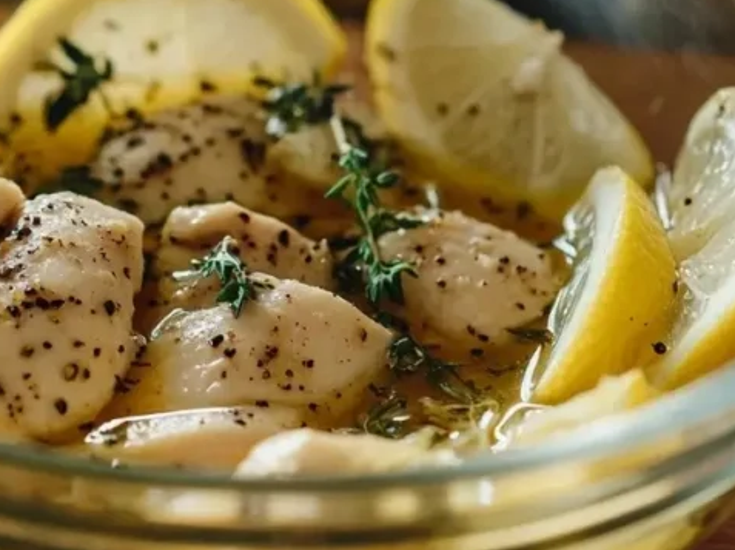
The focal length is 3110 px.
Operator: Along the viewing direction, how far away is the lemon slice seen at (151, 39)? Reply in plain English.
Robot: Roughly 48.6 centimetres from the viewpoint.
Operator: From the camera, how far is the fresh thyme sprig seen at (376, 265)? Reply in plain English.
Robot: 44.5 centimetres.
Operator: Give me the direct distance from the lemon slice seen at (151, 39) to the fresh thyme sprig seen at (376, 265). Reply in plain English.
Robot: Close to 6.2 centimetres.
Operator: Is distance camera to the spot at pixel (202, 261) smaller than 30 centimetres? Yes or no?
Robot: No.
